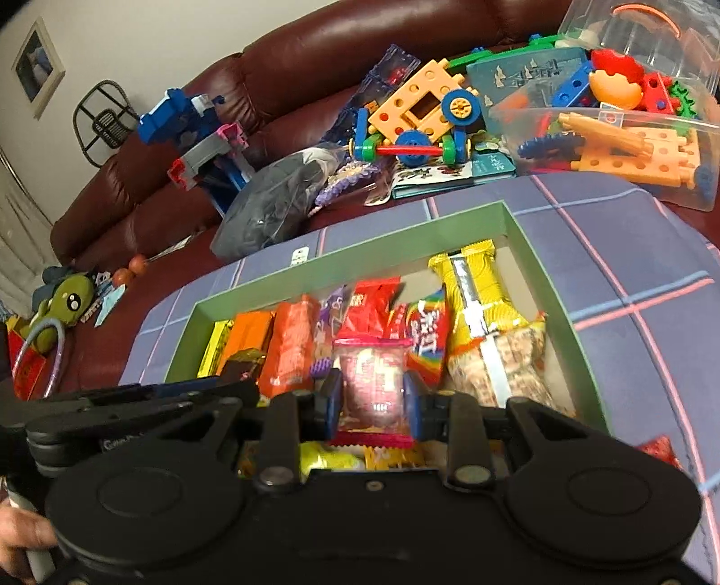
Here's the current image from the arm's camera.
**Question:** Estimate the distance from the camera to the surface at (448,146). [cm] Reply in plain English.
**Answer:** The range from the camera to the surface at (448,146) is 50.9 centimetres.

**Question:** Tell me the distance from the camera to the surface at (318,64). [cm] Reply in plain English.
**Answer:** From the viewpoint of this photo, the surface at (318,64) is 70.8 centimetres away.

**Question:** the surface at (538,373) further from lens than the surface at (334,236)
Answer yes or no.
**Answer:** No

